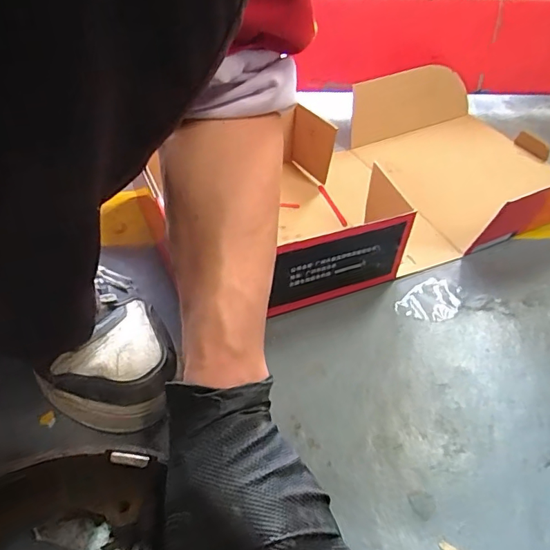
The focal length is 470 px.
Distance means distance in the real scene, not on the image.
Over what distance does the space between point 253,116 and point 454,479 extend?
12.11 inches

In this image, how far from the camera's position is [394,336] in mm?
454

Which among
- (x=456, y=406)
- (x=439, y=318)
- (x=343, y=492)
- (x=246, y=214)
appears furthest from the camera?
(x=439, y=318)

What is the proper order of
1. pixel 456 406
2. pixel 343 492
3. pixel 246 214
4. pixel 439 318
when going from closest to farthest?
pixel 246 214 < pixel 343 492 < pixel 456 406 < pixel 439 318

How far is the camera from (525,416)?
39.9 centimetres

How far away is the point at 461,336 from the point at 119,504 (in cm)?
33.2

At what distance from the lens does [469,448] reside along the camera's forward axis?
37.6 centimetres

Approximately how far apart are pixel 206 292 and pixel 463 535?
0.807 feet

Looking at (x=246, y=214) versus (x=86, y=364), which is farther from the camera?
(x=86, y=364)

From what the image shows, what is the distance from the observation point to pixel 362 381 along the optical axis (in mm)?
416

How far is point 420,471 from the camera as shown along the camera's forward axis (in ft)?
1.19

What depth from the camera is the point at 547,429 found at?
0.39 metres

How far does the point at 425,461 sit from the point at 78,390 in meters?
0.28

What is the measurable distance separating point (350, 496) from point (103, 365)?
20.9 cm

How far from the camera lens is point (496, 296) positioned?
0.50 metres

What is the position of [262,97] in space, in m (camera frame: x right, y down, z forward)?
(-0.008, -0.119, 0.315)

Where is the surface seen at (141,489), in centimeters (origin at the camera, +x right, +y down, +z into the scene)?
(-8.7, 14.1, 31.0)

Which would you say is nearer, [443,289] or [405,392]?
[405,392]

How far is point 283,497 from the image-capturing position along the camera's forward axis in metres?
0.26

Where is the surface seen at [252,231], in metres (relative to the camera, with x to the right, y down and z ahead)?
(-0.015, -0.029, 0.316)

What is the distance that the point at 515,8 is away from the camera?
827 mm

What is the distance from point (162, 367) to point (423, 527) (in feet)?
0.73

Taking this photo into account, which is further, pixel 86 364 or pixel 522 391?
pixel 522 391
